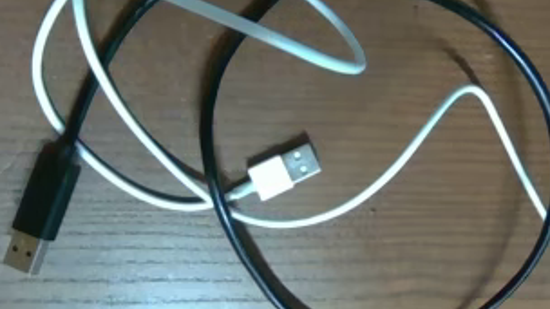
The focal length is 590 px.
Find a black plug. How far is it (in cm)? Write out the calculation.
Pixel: (55, 174)
Edge pixels: (22, 196), (64, 211)
Apparent size = sqrt((64 - 22)^2 + (211 - 196)^2) = 45 px
Physical size ≈ 1.5 cm
Distance from the camera = focal length * physical size / apparent size = 590 * 1.5 / 45 = 19.7 cm
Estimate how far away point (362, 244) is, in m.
0.246
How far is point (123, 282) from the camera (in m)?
0.219
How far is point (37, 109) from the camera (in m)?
0.199
